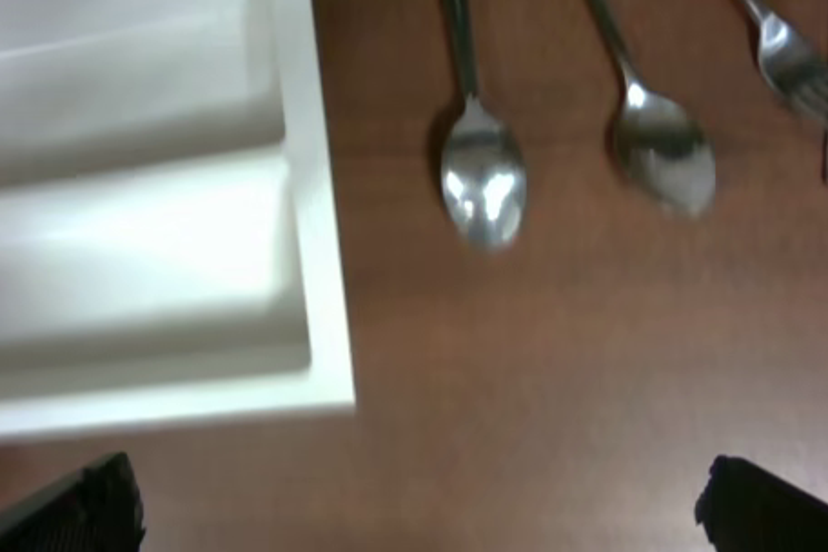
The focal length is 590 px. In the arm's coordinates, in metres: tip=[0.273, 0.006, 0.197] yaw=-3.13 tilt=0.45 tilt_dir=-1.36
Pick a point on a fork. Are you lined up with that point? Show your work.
Fork: pixel (798, 73)
Where the gripper would land: (461, 344)
Offset right in the image ≈ 0.163 m
Offset up in the image ≈ 0.134 m
Image right, in the arm's axes = (cos(yaw), sin(yaw)) = (cos(-3.13), sin(-3.13)) = (-1.000, -0.012)
Image up, in the arm's axes = (-sin(yaw), cos(yaw)) = (0.012, -1.000)
Move = offset right * image right + offset up * image up = 0.163 * (-1.000, -0.012) + 0.134 * (0.012, -1.000) = (-0.161, -0.136) m
Target = tip + move = (0.273, 0.006) + (-0.161, -0.136) = (0.112, -0.130) m
Length of the move = sqrt((-0.161)^2 + (-0.136)^2) = 0.211 m
Lined up (within 0.02 m)? 0.211 >= 0.02, so no
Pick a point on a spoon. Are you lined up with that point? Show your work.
Spoon: pixel (661, 144)
Where the gripper would land: (461, 344)
Offset right in the image ≈ 0.092 m
Offset up in the image ≈ 0.096 m
Image right, in the arm's axes = (cos(yaw), sin(yaw)) = (cos(-3.13), sin(-3.13)) = (-1.000, -0.012)
Image up, in the arm's axes = (-sin(yaw), cos(yaw)) = (0.012, -1.000)
Move = offset right * image right + offset up * image up = 0.092 * (-1.000, -0.012) + 0.096 * (0.012, -1.000) = (-0.091, -0.097) m
Target = tip + move = (0.273, 0.006) + (-0.091, -0.097) = (0.182, -0.091) m
Length of the move = sqrt((-0.091)^2 + (-0.097)^2) = 0.133 m
Lined up (within 0.02 m)? 0.133 >= 0.02, so no
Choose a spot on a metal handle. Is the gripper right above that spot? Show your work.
Metal handle: pixel (467, 64)
Where the gripper would land: (461, 344)
Offset right in the image ≈ 0.003 m
Offset up in the image ≈ 0.143 m
Image right, in the arm's axes = (cos(yaw), sin(yaw)) = (cos(-3.13), sin(-3.13)) = (-1.000, -0.012)
Image up, in the arm's axes = (-sin(yaw), cos(yaw)) = (0.012, -1.000)
Move = offset right * image right + offset up * image up = 0.003 * (-1.000, -0.012) + 0.143 * (0.012, -1.000) = (-0.001, -0.143) m
Target = tip + move = (0.273, 0.006) + (-0.001, -0.143) = (0.272, -0.137) m
Length of the move = sqrt((-0.001)^2 + (-0.143)^2) = 0.143 m
Lined up (within 0.02 m)? 0.143 >= 0.02, so no
